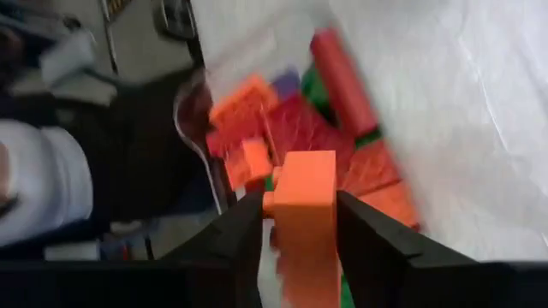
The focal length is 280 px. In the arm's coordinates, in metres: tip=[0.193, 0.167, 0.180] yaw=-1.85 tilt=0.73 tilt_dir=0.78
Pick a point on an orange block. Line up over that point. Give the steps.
Orange block: at (305, 185)
Spot straight below the gripper: (391, 177)
Error right in the image ≈ 0.010 m, after correcting for the viewing angle (in raw pixels, the point is left of the landing spot)
Error up in the image ≈ 0.009 m, after correcting for the viewing angle (in raw pixels, the point is below the landing spot)
Image right, in the arm's axes = (cos(yaw), sin(yaw)) = (cos(-1.85), sin(-1.85)) = (-0.276, -0.961)
Image up, in the arm's axes = (-sin(yaw), cos(yaw)) = (0.961, -0.276)
Move = error right * image right + error up * image up = 0.010 * (-0.276, -0.961) + 0.009 * (0.961, -0.276) = (0.006, -0.012) m
New position = tip + move = (0.193, 0.167) + (0.006, -0.012) = (0.199, 0.155) m
Distance to move = sqrt(0.006^2 + (-0.012)^2) = 0.013 m
Lined up before moving (within 0.02 m)? 0.013 < 0.02, so yes
